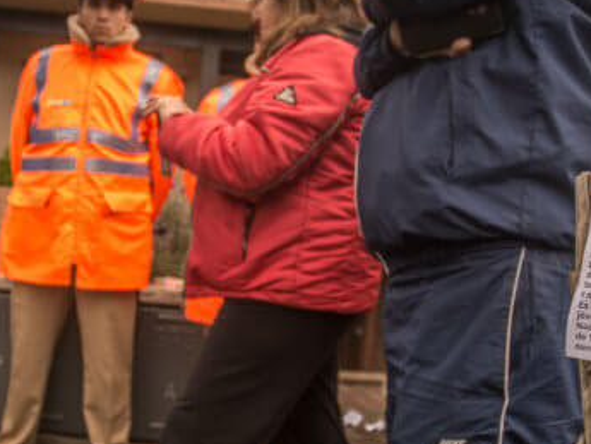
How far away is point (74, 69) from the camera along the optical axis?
3.39 metres

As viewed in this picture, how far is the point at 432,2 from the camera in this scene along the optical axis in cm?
138

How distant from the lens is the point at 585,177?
3.43 feet

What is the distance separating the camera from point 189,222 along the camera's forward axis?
180 inches

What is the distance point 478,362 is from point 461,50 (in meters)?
0.57

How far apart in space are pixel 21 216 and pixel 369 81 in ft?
7.21

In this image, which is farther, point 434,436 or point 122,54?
point 122,54

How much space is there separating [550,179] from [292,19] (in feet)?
3.53

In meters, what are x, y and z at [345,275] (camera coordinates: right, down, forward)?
(0.14, 0.15, 2.02)

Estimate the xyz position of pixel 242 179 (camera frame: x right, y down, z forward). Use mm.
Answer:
(-139, -111, 1939)

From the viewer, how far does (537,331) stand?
126cm

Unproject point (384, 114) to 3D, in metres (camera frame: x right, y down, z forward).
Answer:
(0.18, -0.22, 1.52)

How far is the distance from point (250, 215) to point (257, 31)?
69 cm

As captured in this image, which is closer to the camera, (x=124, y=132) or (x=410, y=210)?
(x=410, y=210)

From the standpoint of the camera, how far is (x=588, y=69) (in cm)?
134

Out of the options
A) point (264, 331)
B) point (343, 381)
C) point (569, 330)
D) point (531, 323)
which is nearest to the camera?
point (569, 330)

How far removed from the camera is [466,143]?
4.37 feet

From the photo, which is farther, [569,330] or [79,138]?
[79,138]

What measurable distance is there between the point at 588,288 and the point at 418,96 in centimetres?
59

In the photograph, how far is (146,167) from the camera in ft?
11.1

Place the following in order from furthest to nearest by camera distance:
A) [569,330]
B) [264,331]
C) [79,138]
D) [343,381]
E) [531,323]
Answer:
1. [343,381]
2. [79,138]
3. [264,331]
4. [531,323]
5. [569,330]

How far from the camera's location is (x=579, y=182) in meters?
1.05

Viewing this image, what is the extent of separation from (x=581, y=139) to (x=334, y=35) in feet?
3.10
